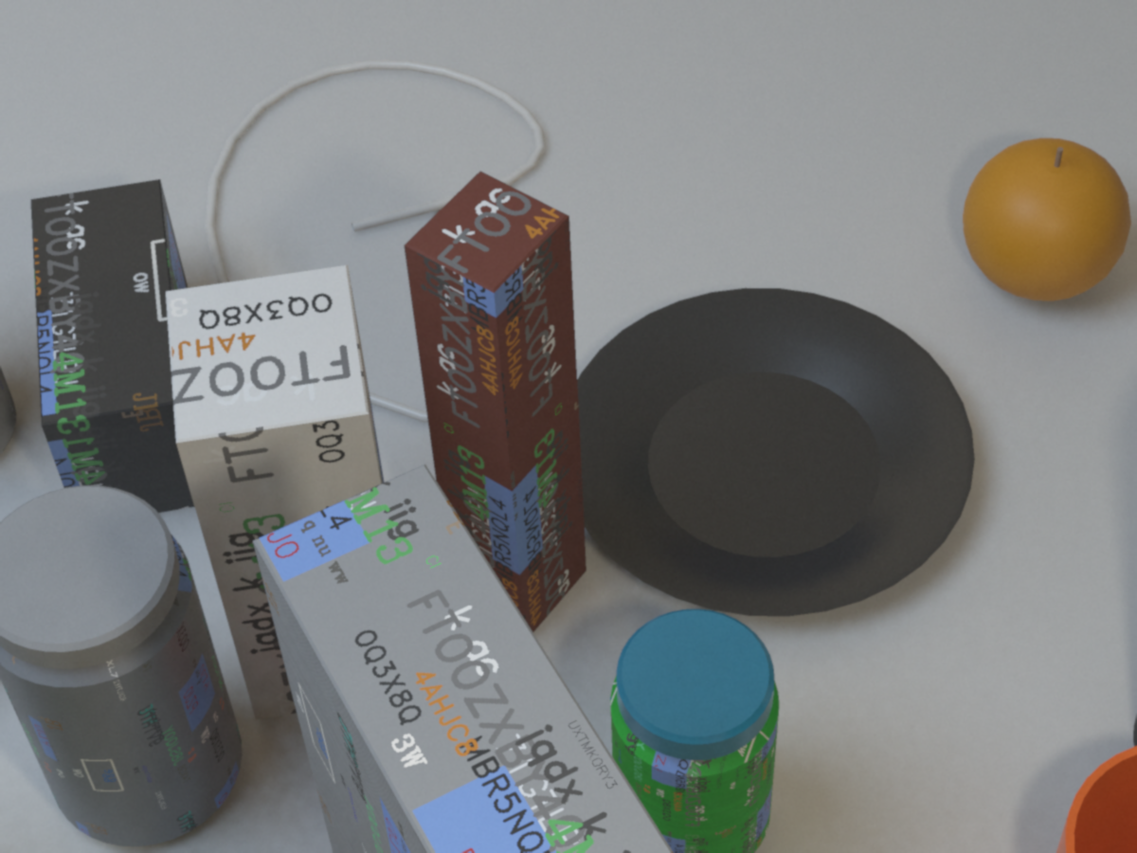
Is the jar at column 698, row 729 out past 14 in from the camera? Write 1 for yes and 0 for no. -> 1
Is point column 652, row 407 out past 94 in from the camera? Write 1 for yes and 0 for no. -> 0
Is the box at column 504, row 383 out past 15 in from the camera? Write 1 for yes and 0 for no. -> 1
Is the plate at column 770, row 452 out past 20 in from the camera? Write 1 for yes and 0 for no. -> 1
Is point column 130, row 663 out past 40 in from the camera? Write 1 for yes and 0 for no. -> 0
